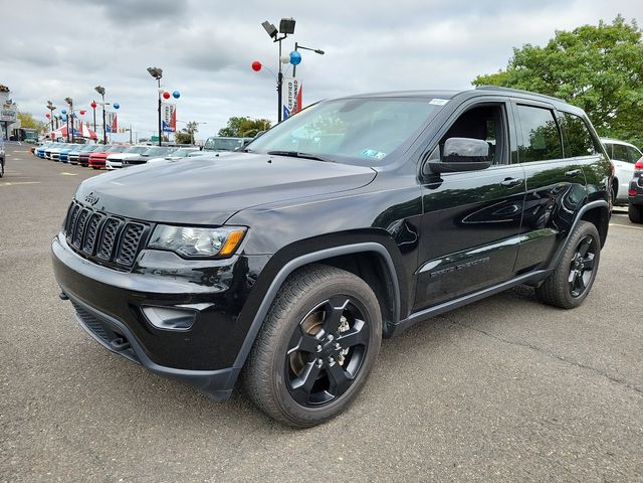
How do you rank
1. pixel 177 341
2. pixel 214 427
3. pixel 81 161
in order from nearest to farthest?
pixel 177 341
pixel 214 427
pixel 81 161

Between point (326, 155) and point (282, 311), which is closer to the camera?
point (282, 311)

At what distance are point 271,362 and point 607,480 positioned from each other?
5.05 ft

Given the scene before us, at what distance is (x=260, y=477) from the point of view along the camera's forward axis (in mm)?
2084

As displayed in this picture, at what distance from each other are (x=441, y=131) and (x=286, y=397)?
1761 millimetres

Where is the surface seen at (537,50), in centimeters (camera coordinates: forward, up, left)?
(2561, 990, -1120)

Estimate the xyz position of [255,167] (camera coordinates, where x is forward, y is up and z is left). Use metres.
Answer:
(2.70, 0.40, 0.36)

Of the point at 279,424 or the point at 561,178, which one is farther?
the point at 561,178

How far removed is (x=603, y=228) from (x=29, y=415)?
478 centimetres

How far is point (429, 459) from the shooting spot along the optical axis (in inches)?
88.0

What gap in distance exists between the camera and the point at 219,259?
6.75ft

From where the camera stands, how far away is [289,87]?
17.2 metres

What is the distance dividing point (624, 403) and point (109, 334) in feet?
9.21

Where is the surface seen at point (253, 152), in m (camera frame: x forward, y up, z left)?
(3.53, 0.64, 0.49)

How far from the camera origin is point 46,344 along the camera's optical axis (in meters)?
3.29

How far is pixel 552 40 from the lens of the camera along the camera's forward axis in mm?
27266

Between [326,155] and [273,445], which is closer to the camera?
[273,445]

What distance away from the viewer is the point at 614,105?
2469 centimetres

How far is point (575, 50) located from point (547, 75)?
5.76ft

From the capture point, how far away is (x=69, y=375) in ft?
9.43

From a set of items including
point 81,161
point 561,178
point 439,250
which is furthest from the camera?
point 81,161

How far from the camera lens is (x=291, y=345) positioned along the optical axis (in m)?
2.30

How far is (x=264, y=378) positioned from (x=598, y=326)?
309 centimetres
